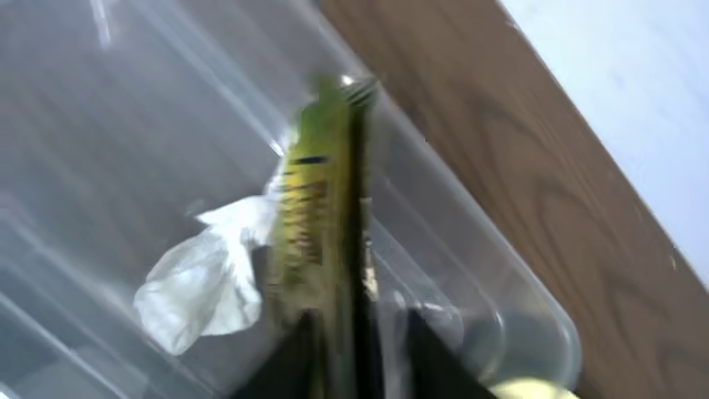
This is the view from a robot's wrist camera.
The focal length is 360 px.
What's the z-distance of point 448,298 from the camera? 10 inches
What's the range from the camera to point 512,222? 11 inches
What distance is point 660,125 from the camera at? 12 inches
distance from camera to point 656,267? 13 inches
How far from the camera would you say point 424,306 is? 9 inches
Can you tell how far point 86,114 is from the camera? 7 inches
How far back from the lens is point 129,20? 8 inches
